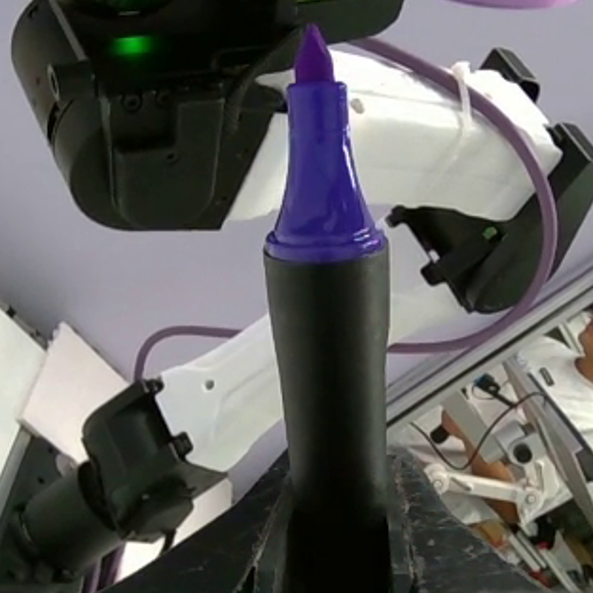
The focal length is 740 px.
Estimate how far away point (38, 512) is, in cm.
49.8
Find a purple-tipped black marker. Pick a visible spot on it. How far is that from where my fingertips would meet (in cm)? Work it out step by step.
Where the fingertips would meet: pixel (349, 463), depth: about 14.9 cm
Purple-tipped black marker: pixel (324, 252), depth: about 8.8 cm
Forward = object depth - fingertip depth = 8.8 - 14.9 = -6.1 cm
Right of the fingertips: about -0.1 cm
Down from the fingertips: about -3.2 cm
Distance = sqrt(forward^2 + right^2 + down^2) = sqrt((-6.1)^2 + (-0.1)^2 + (-3.2)^2) = 6.9 cm
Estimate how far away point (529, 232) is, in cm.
40.0
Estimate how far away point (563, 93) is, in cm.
71.9
